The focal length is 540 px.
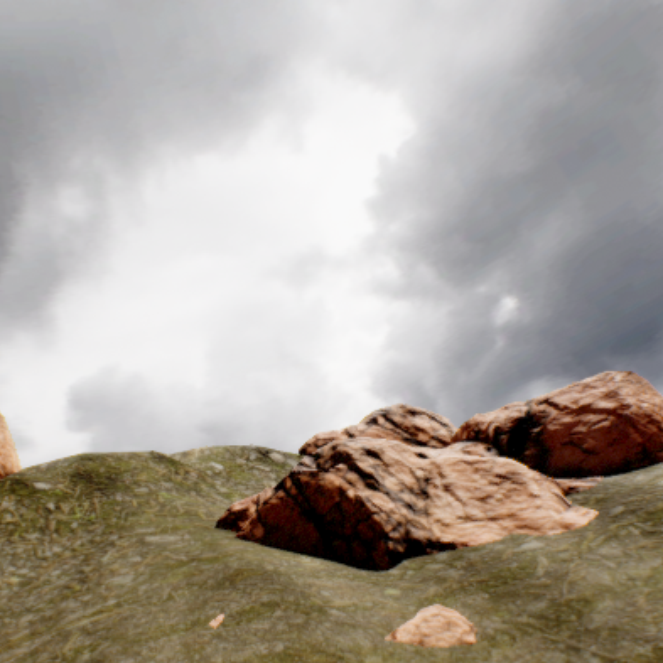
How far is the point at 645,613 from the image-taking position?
14770mm

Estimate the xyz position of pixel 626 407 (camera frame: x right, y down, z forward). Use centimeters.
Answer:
(1504, 425, 2923)

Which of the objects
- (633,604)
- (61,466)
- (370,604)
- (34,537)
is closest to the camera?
(633,604)

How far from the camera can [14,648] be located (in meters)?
18.2

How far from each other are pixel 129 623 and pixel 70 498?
20.9 meters

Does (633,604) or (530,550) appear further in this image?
(530,550)

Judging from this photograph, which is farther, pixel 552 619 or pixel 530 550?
pixel 530 550

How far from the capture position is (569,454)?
28.9m

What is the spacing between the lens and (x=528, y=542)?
70.2 ft

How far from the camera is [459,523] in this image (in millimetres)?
24522

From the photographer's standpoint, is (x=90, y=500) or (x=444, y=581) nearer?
(x=444, y=581)

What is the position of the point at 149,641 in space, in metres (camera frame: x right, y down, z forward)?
(-6.06, 10.38, 16.33)

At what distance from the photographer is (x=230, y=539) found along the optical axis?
27.0 meters

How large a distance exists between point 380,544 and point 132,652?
1134 cm

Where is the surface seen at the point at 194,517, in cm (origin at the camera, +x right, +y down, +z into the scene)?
(-883, 1210, 3272)

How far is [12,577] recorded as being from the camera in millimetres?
25844

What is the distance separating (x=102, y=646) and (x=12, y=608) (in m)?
9.51

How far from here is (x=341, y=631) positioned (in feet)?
52.8

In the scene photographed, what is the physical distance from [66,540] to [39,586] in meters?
5.75

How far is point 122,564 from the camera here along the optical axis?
82.2 ft

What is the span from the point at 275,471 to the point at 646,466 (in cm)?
2872

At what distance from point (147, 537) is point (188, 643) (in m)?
14.2

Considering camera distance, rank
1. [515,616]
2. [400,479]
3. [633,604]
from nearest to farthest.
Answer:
[633,604], [515,616], [400,479]
